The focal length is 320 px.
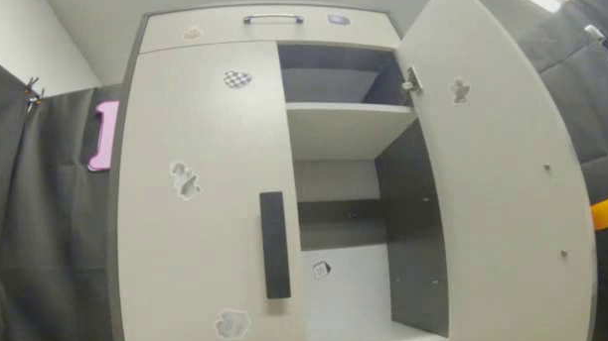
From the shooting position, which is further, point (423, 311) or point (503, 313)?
point (423, 311)

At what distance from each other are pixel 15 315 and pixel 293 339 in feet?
3.359

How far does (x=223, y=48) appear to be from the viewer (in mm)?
545

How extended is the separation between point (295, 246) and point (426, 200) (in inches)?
11.06

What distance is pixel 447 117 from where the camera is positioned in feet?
1.542

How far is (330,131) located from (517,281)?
0.435 m

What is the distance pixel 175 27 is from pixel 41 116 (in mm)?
919

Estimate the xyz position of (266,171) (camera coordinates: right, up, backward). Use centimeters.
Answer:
(-5.3, -0.2, -45.1)

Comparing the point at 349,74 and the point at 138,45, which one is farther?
the point at 349,74

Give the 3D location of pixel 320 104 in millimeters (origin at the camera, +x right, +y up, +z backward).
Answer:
(30, 129, -532)

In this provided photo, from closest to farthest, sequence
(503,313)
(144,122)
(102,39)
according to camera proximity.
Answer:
(503,313), (144,122), (102,39)

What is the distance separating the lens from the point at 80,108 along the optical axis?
3.442 ft

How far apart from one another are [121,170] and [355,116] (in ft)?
1.316

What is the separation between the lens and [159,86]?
0.493 meters

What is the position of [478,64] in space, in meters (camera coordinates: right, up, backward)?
(0.245, 0.180, -0.378)

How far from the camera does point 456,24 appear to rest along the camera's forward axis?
40.1 cm

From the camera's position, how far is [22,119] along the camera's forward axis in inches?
36.33

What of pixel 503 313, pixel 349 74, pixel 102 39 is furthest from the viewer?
pixel 102 39

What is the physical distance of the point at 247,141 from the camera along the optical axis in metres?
0.467

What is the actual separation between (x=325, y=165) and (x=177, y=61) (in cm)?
43.6

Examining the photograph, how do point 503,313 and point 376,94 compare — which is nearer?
point 503,313

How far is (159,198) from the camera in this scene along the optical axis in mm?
415

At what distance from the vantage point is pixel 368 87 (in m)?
0.752
